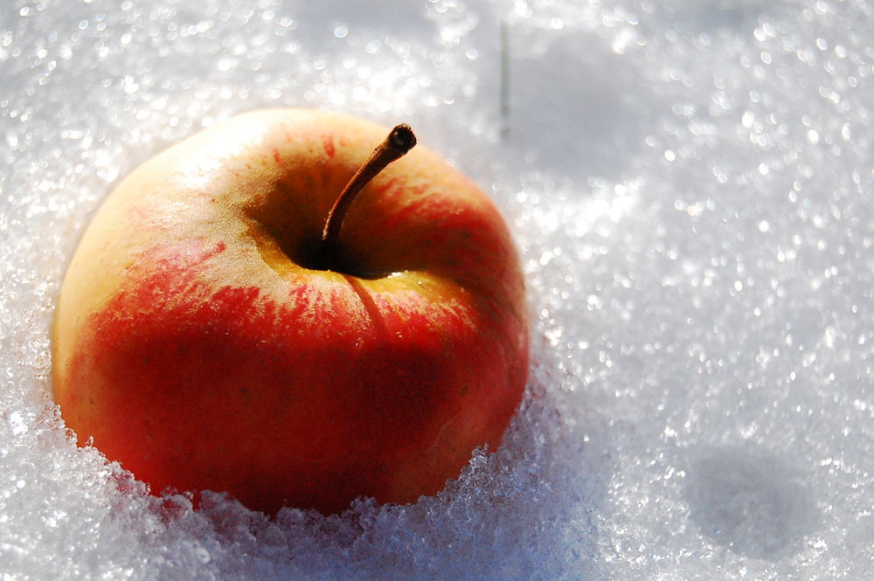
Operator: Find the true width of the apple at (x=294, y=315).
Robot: 74 millimeters
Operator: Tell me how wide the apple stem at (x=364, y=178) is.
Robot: 3 millimeters
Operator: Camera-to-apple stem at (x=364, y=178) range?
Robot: 204 millimeters
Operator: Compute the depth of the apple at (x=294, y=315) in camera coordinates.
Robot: 195 millimeters
